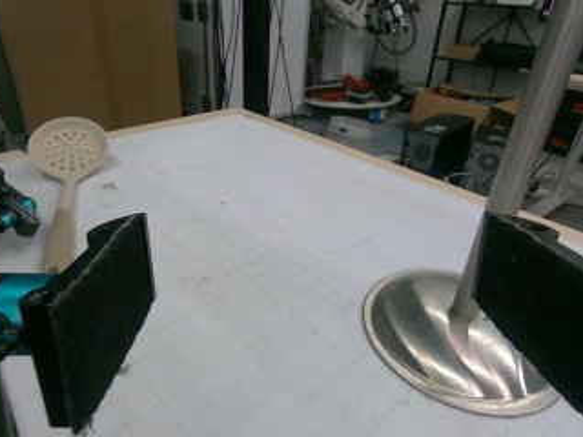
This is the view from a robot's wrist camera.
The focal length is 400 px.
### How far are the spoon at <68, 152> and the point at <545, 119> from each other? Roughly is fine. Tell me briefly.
Approximately 545 mm.

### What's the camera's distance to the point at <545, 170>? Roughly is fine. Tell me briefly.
Approximately 2292 mm.

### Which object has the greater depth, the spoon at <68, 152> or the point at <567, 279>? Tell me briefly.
The spoon at <68, 152> is the farther one.

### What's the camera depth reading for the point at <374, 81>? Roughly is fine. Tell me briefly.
3348 mm from the camera.

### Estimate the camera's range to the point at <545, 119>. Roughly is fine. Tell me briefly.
222 mm or so.

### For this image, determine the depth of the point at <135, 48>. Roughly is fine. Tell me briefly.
Depth: 1914 mm.

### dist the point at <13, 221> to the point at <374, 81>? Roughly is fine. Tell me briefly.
Straight line: 3346 mm.

